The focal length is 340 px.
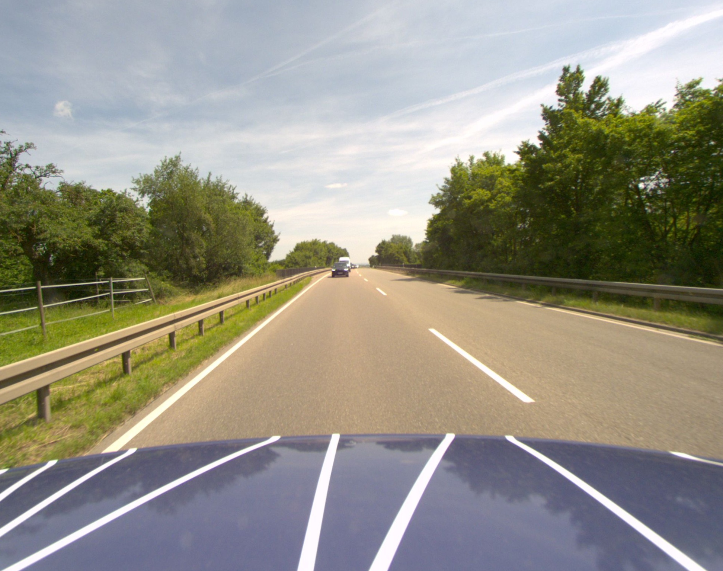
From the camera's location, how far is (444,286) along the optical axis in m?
20.9

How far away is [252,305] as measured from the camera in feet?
43.5

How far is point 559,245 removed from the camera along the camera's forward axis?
670 inches

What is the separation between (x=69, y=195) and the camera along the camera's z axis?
15038 millimetres

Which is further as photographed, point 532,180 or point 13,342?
point 532,180

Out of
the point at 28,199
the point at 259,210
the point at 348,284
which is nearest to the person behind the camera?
the point at 28,199

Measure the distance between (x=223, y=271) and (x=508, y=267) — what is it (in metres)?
18.3

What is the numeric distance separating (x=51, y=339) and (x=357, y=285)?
1703 cm

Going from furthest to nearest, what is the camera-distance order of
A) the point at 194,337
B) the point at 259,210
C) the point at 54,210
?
the point at 259,210
the point at 54,210
the point at 194,337

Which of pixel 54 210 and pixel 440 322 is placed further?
pixel 54 210

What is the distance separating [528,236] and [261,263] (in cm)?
1967

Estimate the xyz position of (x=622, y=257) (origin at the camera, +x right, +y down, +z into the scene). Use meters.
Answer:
(9.76, -1.10, 13.56)

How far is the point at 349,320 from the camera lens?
31.9ft

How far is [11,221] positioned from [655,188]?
961 inches

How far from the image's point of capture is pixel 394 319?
31.7 ft

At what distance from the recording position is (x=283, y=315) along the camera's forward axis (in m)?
11.0

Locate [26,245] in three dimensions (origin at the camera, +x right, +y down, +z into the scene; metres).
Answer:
(-14.61, -1.73, 13.55)

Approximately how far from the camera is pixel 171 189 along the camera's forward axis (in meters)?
17.8

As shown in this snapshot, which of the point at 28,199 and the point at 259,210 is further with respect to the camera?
the point at 259,210

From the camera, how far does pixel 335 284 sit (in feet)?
80.2

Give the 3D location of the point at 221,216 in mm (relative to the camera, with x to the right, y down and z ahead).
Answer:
(-8870, -4315, 20366)

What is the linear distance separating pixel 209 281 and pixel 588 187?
2376cm

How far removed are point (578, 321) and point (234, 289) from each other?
15.7 metres
